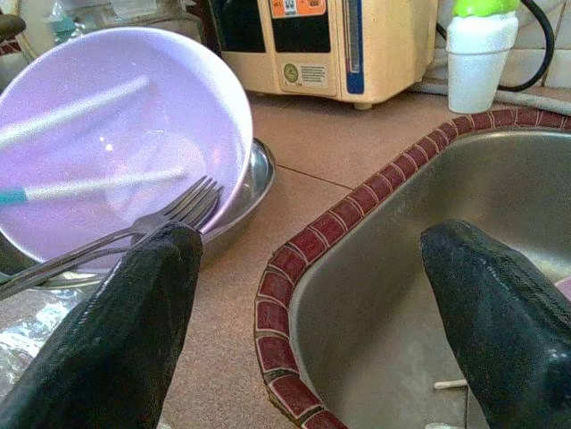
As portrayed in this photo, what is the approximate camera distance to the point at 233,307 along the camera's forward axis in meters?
0.177

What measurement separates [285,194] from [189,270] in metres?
0.176

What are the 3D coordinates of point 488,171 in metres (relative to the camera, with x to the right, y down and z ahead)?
(0.182, -0.035, 0.317)

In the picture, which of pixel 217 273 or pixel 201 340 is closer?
pixel 201 340

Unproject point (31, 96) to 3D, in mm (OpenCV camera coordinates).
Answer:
(-149, -67, 210)

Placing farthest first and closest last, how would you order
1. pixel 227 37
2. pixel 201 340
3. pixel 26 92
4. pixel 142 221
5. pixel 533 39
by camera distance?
pixel 227 37
pixel 533 39
pixel 26 92
pixel 142 221
pixel 201 340

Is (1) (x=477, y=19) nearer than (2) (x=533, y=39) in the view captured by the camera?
Yes

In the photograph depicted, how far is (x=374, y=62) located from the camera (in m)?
0.308

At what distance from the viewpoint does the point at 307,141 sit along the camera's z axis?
32.7 centimetres

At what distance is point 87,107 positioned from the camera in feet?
0.736

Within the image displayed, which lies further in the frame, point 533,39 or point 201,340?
point 533,39

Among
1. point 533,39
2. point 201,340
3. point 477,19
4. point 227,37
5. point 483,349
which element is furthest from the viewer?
point 227,37

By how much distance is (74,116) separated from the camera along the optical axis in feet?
0.728

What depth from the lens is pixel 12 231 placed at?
0.174 metres

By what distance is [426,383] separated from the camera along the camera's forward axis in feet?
0.917

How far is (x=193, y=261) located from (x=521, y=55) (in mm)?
402

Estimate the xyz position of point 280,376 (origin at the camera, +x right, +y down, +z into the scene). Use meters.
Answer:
(-0.001, 0.065, 0.140)

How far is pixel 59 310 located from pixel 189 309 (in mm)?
141

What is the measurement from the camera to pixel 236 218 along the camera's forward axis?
0.181 m

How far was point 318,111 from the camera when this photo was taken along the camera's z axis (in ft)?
1.259

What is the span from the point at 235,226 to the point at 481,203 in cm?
25.6

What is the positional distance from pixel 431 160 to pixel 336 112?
12.1cm

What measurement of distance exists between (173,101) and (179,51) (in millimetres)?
32
